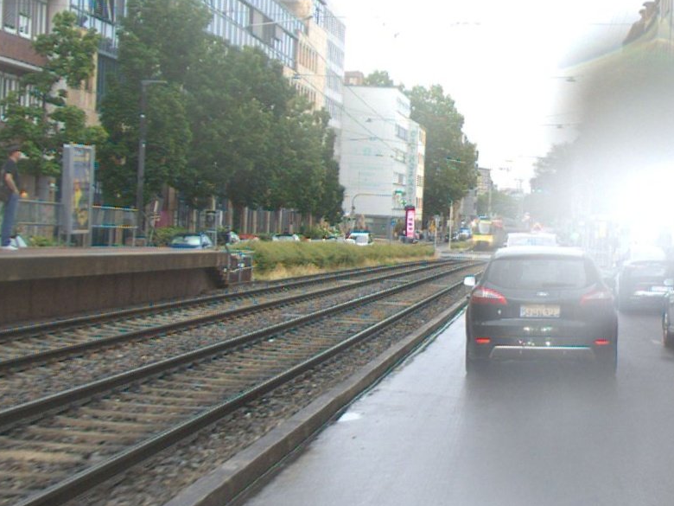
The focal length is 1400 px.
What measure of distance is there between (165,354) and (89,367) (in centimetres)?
209

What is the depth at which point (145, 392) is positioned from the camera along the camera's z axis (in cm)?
1456

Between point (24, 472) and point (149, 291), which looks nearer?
point (24, 472)

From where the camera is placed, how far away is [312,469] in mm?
9432

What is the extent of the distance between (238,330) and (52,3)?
39.1 m

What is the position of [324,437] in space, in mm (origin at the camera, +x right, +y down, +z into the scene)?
(-95, 1373, 11038)

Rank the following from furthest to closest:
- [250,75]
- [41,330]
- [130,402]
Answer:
[250,75], [41,330], [130,402]

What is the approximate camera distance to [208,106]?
68.1 meters

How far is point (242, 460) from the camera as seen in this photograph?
8934mm

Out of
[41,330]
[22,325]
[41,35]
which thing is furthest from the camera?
[41,35]

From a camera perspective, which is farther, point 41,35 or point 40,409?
point 41,35

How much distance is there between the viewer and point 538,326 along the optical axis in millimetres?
15264

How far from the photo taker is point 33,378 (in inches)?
603

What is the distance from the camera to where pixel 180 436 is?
36.0ft

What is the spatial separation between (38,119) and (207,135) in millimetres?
14703

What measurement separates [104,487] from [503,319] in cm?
705

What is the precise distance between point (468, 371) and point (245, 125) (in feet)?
174

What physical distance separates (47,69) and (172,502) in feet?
142

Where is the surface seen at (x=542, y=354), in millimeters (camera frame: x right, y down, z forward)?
(2271, 1071, 15338)

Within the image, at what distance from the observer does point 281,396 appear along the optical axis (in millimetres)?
14385

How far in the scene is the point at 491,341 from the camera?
15408 millimetres

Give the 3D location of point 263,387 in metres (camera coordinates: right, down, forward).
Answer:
(-0.72, 1.30, 14.28)

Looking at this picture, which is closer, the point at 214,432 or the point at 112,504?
the point at 112,504
